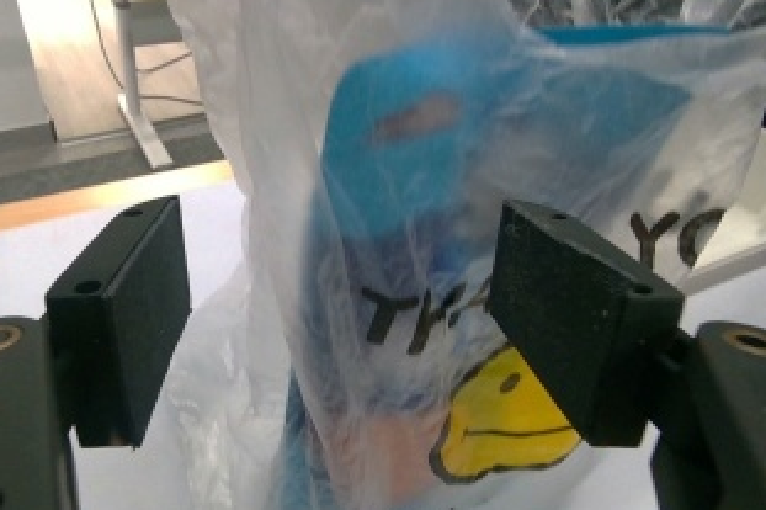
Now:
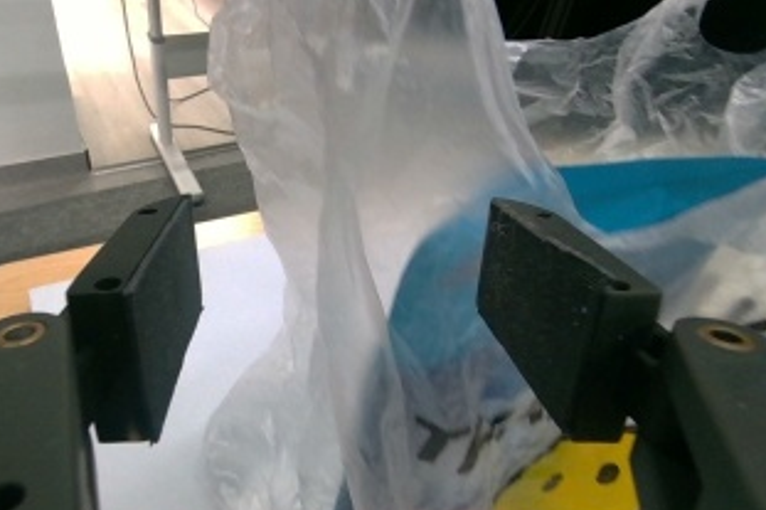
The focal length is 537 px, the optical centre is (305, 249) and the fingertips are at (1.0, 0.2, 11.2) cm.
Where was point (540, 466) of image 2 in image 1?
[497, 364]
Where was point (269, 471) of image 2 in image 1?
[228, 395]
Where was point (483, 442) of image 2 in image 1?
[434, 320]
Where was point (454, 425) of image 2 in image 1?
[401, 293]
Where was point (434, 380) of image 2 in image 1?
[378, 241]
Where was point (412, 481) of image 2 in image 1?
[363, 370]
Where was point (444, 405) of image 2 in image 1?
[389, 266]
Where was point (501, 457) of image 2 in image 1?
[455, 347]
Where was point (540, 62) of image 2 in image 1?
out of view
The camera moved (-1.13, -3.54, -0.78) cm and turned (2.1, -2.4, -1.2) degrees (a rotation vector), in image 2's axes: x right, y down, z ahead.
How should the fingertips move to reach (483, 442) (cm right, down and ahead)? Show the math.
Match in image 1: (434, 320)
Lens distortion: small
Corrected for the turn = (434, 320) rotated by (-2.1, 2.4, 1.2) degrees = (457, 344)
Disparity in y = 344 − 442 = -98 px
Pixels from centre = 344 − 249 = 95 px
Depth = (focal length × move down − pixels from centre × move ahead) / disparity = (537 × (-3.54) − 95 × (-0.78)) / (-98) = (-1900.98 − (-74.1)) / (-98) = -1826.88 / (-98) = 18.6 cm
Right of the camera = (x − centre x) × depth / focal length = (483 − 305) × 18.6 / 537 = 6.2 cm
Down from the camera = (y − centre y) × depth / focal length = (442 − 249) × 18.6 / 537 = 6.7 cm
Offset = (right, down, depth) − fingertips = (6.2, 6.7, 18.6) − (1.0, 0.2, 11.2) = (5.2, 6.5, 7.4) cm
If I closed now, would that point be between the fingertips? no
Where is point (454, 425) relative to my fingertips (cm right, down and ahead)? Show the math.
Match in image 1: (401, 293)
Lens distortion: small
Corrected for the turn = (401, 293) rotated by (-2.1, 2.4, 1.2) degrees = (424, 316)
Disparity in y = 316 − 425 = -109 px
Pixels from centre = 316 − 249 = 67 px
Depth = (focal length × move down − pixels from centre × move ahead) / disparity = (537 × (-3.54) − 67 × (-0.78)) / (-109) = (-1900.98 − (-52.26)) / (-109) = -1848.72 / (-109) = 17.0 cm
Right of the camera = (x − centre x) × depth / focal length = (454 − 305) × 17.0 / 537 = 4.7 cm
Down from the camera = (y − centre y) × depth / focal length = (425 − 249) × 17.0 / 537 = 5.6 cm
Offset = (right, down, depth) − fingertips = (4.7, 5.6, 17.0) − (1.0, 0.2, 11.2) = (3.7, 5.4, 5.8) cm
If I closed now, would that point be between the fingertips? no
